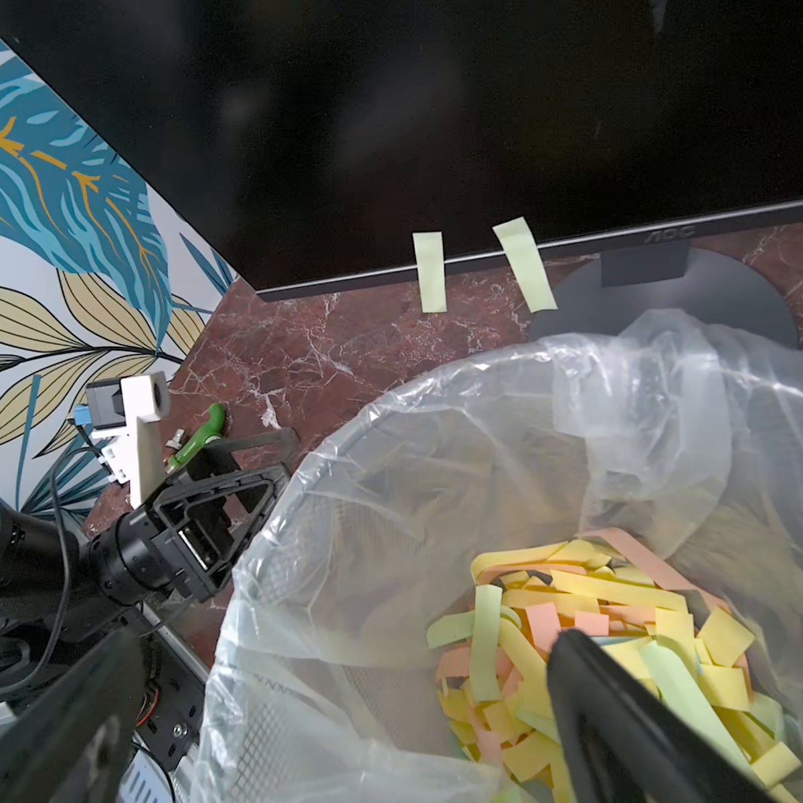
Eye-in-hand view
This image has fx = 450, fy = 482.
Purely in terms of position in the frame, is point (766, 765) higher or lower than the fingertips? lower
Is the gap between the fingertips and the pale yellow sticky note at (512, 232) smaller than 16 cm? no
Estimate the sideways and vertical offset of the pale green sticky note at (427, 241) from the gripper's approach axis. right 5.5 cm; up 3.8 cm
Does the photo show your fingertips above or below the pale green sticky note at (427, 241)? below
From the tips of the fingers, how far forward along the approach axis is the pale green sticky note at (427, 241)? approx. 25.7 cm
